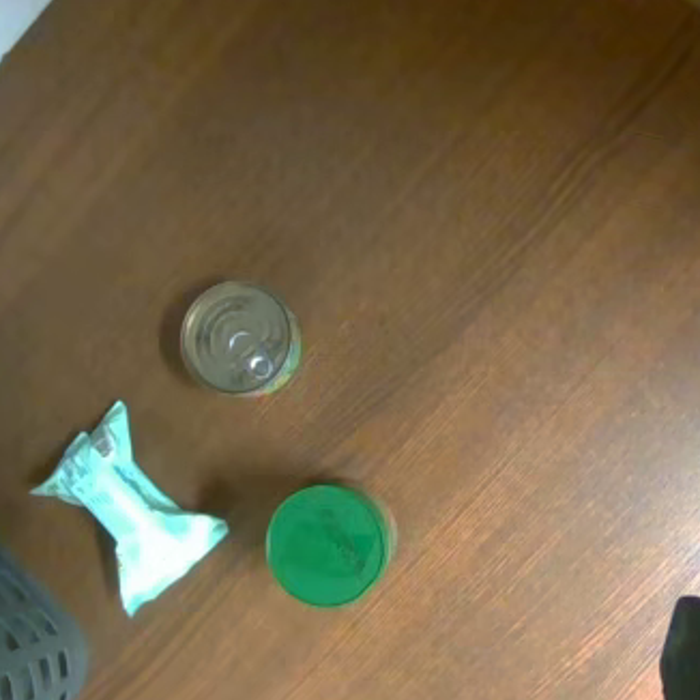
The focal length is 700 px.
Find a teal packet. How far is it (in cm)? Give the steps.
Location: (164, 537)
Endpoints: (71, 444), (182, 575)
Size in the image = √((182 - 71)² + (575 - 444)²) = 172 px
Real size ≈ 11.5 cm
Distance from the camera = focal length × real size / size in the image = 700 × 11.5 / 172 = 46.8 cm
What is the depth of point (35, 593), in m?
0.467
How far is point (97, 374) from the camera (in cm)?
50.5
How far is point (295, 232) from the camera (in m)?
0.490
